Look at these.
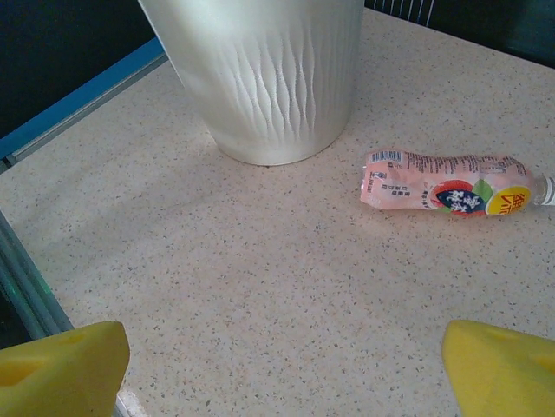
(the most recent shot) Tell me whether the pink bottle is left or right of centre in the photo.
right

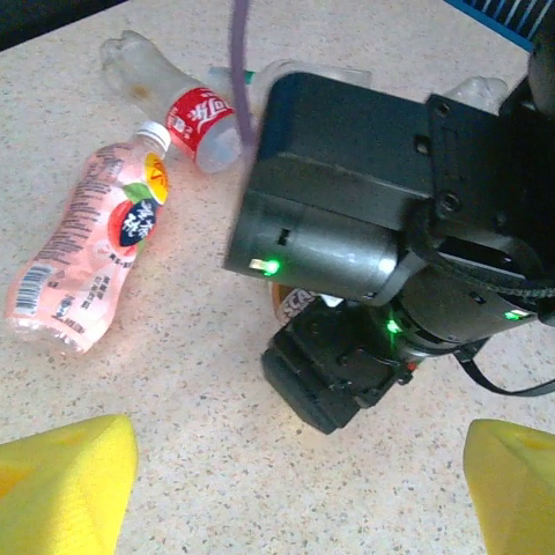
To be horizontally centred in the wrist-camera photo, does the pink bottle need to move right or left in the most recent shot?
right

